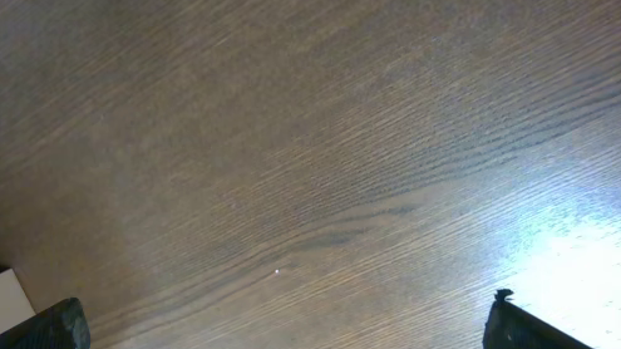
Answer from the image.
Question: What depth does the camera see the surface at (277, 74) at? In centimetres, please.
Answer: 28.5 centimetres.

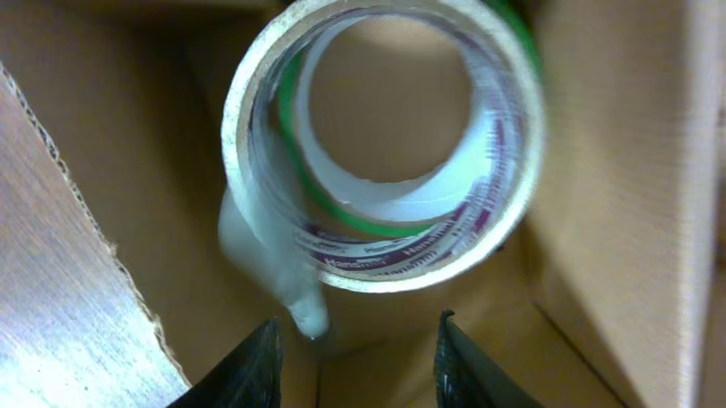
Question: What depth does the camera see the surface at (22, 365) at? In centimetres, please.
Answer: 21.0 centimetres.

